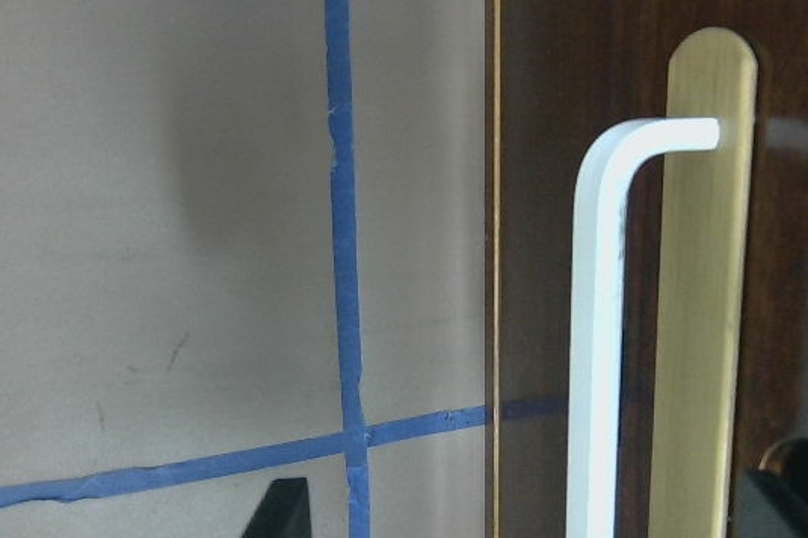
The vertical component of the white handle seen at (609, 166)'s offset from the gripper axis, in the wrist image, is 2.9 inches up.
From the hand's current position, the white handle seen at (609, 166) is to the right.
